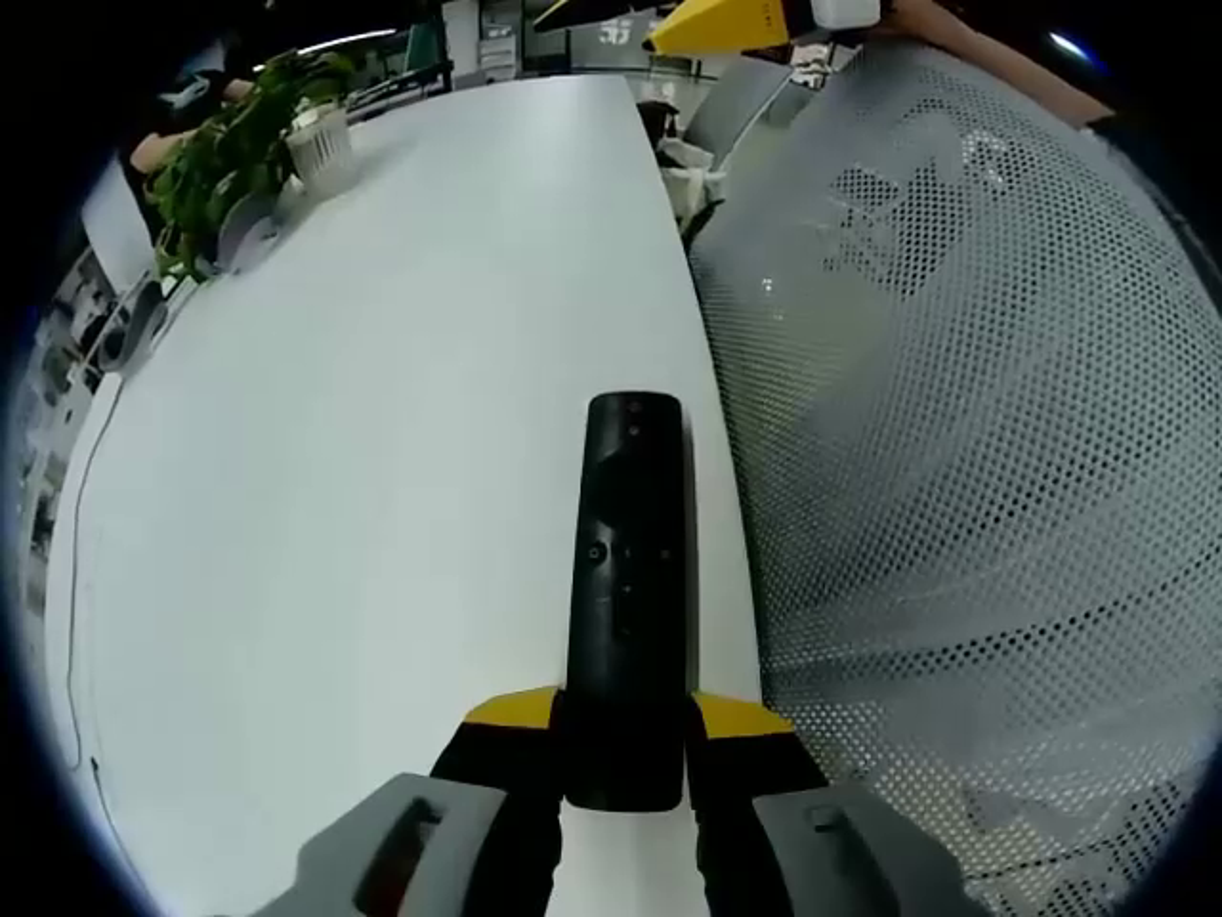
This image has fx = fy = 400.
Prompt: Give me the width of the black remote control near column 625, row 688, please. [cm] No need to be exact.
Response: 4 centimeters

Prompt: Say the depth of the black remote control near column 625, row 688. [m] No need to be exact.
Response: 0.11 meters

